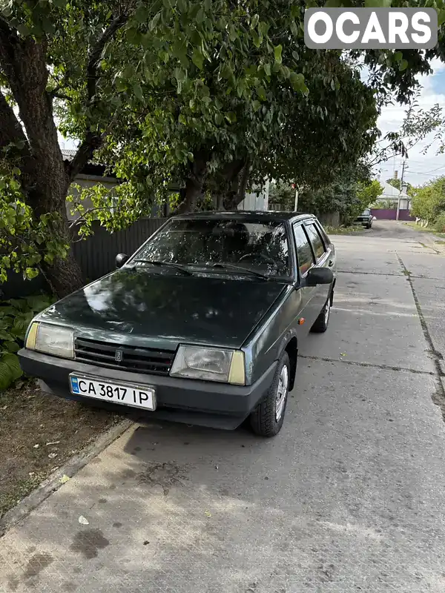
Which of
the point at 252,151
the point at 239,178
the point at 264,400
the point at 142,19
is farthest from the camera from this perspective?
the point at 239,178

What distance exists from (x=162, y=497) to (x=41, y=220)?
2428mm

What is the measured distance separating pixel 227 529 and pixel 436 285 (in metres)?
8.85

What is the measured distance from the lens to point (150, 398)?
2.54 metres

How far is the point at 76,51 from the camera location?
4586mm

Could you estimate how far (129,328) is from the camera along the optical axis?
2.74m

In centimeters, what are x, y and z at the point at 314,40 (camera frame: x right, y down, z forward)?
(65, -182, 308)

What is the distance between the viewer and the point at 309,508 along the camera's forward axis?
2.47 metres

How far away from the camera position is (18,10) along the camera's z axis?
3.29 metres

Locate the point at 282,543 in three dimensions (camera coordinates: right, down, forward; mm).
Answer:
(303, 1255, 2207)

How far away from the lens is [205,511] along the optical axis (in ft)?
8.00

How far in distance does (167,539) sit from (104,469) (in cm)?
73

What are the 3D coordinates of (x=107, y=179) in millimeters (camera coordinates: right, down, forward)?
(-2339, -2384, 8820)

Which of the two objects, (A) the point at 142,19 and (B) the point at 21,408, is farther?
(B) the point at 21,408

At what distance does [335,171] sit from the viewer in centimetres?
1007

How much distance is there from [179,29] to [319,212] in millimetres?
30879

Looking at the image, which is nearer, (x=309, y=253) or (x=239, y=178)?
(x=309, y=253)

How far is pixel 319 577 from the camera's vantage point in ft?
6.61

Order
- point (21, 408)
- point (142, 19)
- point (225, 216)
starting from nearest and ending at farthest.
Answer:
1. point (142, 19)
2. point (21, 408)
3. point (225, 216)

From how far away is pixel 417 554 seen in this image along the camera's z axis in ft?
7.09

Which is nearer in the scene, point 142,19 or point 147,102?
point 142,19

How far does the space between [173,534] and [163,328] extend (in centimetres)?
114

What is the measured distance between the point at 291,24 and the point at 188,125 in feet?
5.79
